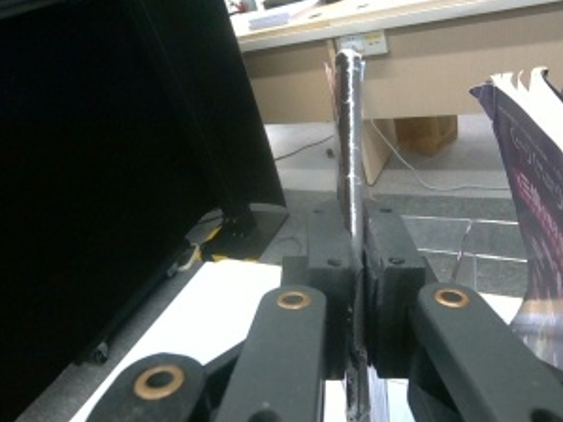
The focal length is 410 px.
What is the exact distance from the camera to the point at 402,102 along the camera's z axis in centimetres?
153.9

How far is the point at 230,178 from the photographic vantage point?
165.3 cm

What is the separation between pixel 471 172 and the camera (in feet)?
5.576

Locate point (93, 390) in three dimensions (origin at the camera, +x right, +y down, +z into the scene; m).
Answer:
(-0.596, 0.573, 1.353)

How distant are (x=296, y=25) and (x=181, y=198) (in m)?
0.808

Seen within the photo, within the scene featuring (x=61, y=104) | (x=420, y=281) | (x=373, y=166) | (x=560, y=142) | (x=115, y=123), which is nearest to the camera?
(x=420, y=281)

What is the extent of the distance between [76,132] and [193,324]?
0.978 m

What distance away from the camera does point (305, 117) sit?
1.785 meters

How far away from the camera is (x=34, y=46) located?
45.28 inches

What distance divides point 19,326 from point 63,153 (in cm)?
50.3

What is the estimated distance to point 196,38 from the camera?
132.8 centimetres

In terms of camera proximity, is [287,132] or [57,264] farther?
[287,132]

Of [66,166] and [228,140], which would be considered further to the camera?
[228,140]

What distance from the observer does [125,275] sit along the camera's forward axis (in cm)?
148.7

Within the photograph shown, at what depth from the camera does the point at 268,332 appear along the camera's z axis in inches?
2.44

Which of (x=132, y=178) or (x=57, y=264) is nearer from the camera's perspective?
(x=57, y=264)

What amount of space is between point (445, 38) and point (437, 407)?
148.1 centimetres

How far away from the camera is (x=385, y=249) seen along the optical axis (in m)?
0.081

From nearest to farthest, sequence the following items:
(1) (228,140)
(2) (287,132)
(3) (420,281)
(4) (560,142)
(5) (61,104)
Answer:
(3) (420,281), (4) (560,142), (5) (61,104), (1) (228,140), (2) (287,132)

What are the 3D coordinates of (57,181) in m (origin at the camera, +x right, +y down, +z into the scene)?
(-0.650, -0.086, 1.242)

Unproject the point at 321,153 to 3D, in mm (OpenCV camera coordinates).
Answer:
(220, -314, 2224)

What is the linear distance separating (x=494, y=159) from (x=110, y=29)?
1.563 meters

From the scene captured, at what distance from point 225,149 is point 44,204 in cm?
62.0
